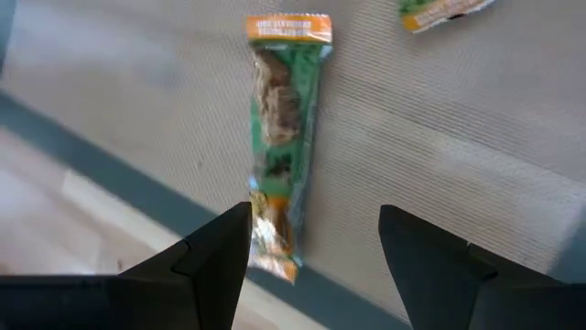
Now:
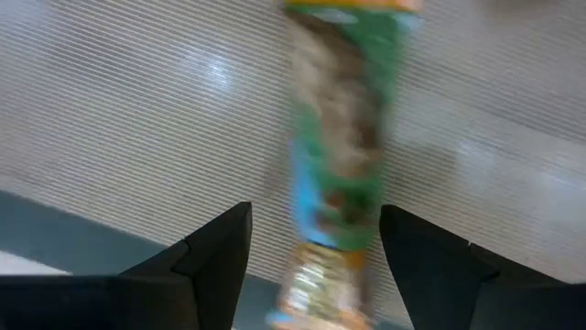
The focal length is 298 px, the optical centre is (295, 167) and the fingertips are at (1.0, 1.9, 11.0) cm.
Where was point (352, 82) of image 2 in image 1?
[282, 87]
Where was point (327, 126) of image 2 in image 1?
[265, 113]
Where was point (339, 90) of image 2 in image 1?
[274, 92]
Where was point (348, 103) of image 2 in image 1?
[278, 99]
